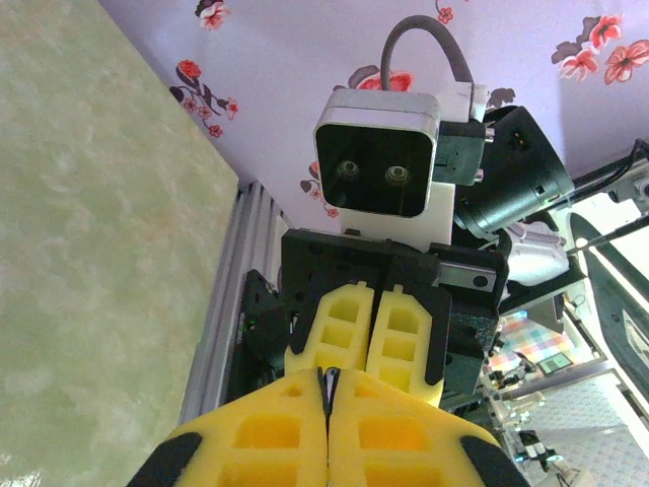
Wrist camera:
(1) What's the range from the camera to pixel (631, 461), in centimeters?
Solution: 258.1cm
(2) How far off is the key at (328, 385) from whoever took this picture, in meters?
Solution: 0.082m
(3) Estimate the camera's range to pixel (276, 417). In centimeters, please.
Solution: 6.9cm
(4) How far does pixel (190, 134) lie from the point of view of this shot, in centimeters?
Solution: 53.0cm
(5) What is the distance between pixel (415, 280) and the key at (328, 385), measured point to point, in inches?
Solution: 3.3in
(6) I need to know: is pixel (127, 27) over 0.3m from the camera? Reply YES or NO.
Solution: YES
